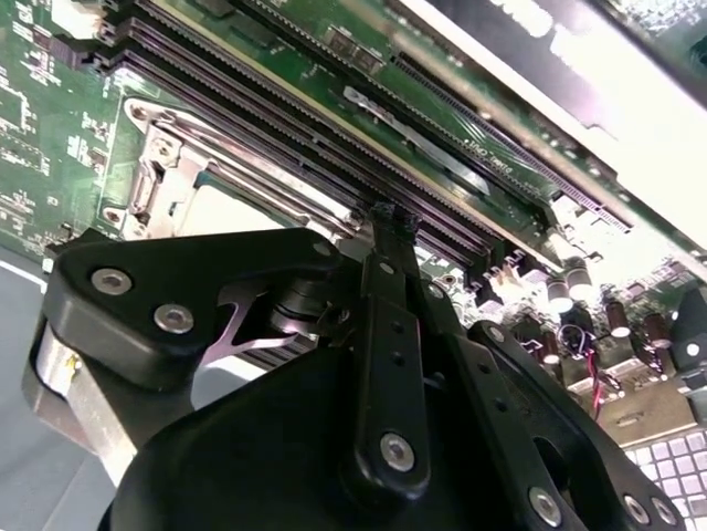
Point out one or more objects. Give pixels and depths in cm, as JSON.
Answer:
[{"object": "cover", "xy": [167, 167], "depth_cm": 15.2}]

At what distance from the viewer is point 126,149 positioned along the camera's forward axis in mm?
157

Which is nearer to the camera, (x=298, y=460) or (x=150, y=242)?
(x=298, y=460)

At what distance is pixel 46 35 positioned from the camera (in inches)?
5.18

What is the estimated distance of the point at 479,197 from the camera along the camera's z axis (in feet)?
0.379

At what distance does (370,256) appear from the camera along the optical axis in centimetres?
11.9

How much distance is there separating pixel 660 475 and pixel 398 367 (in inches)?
5.30

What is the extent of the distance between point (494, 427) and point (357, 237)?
3.56 inches

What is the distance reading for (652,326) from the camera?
0.162 m

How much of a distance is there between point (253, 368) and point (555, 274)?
15.8 cm

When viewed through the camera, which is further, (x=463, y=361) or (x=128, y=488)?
(x=463, y=361)

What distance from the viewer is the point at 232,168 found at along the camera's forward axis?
150 mm

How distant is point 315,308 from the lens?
0.111 metres

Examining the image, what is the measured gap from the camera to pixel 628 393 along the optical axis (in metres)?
0.175

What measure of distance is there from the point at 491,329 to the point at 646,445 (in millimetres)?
94

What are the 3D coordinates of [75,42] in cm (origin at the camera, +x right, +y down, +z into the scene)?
(-7.4, -5.9, 11.5)

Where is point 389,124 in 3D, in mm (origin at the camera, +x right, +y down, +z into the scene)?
(10, -35, 111)

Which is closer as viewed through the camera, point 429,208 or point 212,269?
point 212,269
